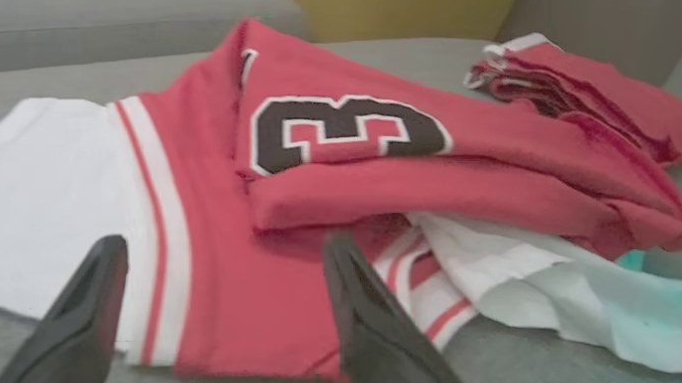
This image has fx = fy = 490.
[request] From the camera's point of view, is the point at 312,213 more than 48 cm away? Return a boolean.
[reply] false
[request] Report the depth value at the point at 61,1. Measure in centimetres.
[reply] 47.8 cm
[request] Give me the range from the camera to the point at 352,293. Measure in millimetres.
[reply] 90 mm
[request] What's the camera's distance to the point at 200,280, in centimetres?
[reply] 16.9 cm
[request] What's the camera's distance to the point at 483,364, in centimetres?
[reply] 19.3 cm
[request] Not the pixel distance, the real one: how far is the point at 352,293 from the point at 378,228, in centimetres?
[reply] 13.1 cm
